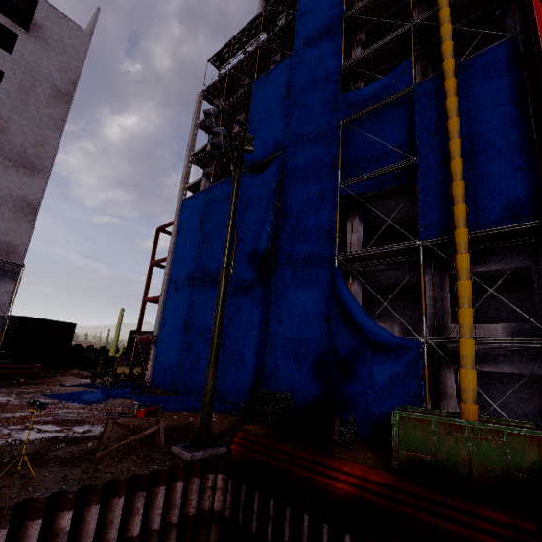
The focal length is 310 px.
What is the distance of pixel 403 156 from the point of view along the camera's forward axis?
48.3 feet

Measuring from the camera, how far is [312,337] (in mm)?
14818

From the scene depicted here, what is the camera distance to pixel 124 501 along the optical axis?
6.79 meters

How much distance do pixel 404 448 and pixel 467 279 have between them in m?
5.88

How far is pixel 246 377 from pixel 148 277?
20.5 m

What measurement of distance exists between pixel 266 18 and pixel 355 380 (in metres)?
31.4

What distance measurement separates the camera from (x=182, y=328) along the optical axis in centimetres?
2260

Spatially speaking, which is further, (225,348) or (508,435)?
(225,348)

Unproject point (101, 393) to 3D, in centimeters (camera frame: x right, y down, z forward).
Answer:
(-999, 726, 1824)

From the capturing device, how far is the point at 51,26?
29312 mm

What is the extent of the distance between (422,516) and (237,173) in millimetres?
11133

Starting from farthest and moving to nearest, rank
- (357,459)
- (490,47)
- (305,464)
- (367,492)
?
(490,47) → (357,459) → (305,464) → (367,492)

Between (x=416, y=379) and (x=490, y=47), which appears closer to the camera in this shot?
(x=416, y=379)

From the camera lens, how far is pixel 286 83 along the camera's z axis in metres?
21.8

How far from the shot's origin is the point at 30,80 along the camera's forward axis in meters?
27.5

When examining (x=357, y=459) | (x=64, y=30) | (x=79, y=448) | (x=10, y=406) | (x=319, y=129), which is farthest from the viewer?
(x=64, y=30)

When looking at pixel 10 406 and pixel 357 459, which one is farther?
pixel 10 406

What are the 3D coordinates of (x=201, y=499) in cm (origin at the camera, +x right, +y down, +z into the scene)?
(-188, 623, 827)

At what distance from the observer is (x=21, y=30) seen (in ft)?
90.4

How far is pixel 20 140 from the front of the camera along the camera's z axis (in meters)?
26.4

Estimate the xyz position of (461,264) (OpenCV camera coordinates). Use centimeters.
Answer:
(666, -23, 1050)

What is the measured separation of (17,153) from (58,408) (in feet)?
75.2

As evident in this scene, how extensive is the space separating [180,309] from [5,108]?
2183cm
